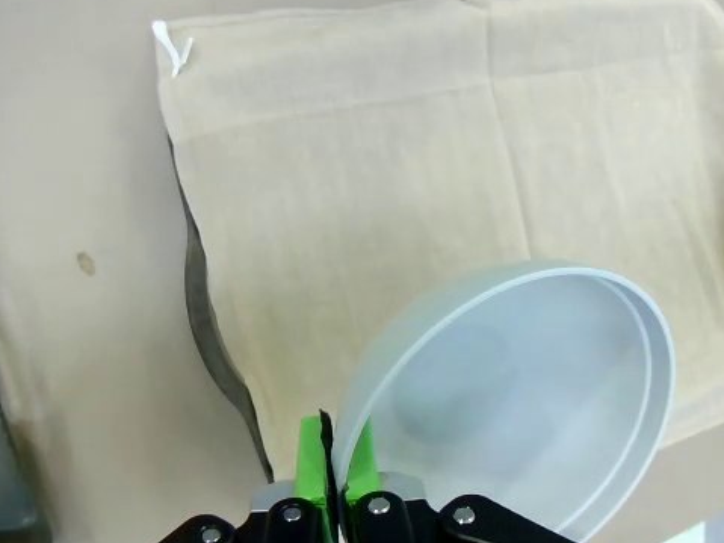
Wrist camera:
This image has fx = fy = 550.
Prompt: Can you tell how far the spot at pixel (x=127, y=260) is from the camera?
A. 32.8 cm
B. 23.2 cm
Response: A

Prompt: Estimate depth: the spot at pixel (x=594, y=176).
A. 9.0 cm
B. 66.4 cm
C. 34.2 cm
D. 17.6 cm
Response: C

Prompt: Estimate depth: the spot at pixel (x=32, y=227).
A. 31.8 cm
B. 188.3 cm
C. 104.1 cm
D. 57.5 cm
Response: A

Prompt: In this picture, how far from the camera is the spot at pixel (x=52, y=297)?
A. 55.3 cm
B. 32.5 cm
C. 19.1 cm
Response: B

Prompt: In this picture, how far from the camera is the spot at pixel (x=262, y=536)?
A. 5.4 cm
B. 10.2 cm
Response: B

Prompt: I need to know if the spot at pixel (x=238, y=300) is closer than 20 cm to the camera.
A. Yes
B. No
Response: B

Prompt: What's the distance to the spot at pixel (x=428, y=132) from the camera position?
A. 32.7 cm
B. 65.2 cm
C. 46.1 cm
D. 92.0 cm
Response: A

